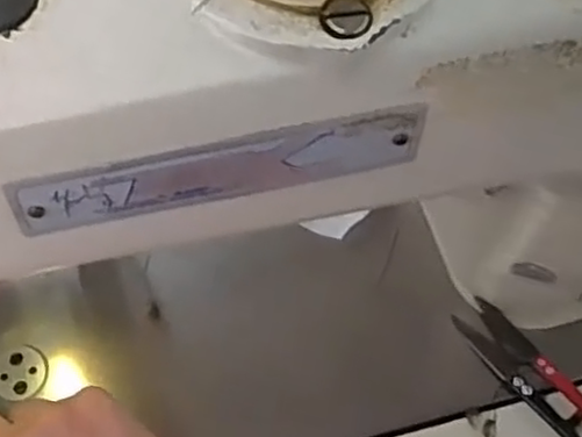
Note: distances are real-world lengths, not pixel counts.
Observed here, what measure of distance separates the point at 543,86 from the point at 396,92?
0.131ft

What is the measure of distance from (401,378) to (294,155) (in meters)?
0.196

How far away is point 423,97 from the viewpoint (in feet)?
0.668

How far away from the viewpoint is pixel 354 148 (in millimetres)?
212

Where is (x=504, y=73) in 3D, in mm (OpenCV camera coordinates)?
(52, -35, 205)

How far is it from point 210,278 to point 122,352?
55mm

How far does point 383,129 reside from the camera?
20.9 cm

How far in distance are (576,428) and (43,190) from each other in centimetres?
27.7

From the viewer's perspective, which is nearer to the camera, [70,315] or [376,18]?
[376,18]

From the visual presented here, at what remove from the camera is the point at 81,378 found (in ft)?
1.215

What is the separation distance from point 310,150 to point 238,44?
3.6 centimetres

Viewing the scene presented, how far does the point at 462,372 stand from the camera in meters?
0.378

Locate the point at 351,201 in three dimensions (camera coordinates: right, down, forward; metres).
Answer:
(0.017, -0.005, 0.237)

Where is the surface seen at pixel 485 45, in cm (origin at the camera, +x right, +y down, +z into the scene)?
(4.5, -4.1, 19.8)

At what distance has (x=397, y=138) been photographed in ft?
0.697

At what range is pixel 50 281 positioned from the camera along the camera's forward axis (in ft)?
1.300

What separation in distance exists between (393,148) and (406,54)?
0.029m

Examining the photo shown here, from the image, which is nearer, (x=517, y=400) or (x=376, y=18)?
(x=376, y=18)

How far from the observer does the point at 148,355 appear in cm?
37.6

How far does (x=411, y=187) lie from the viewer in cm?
23.8
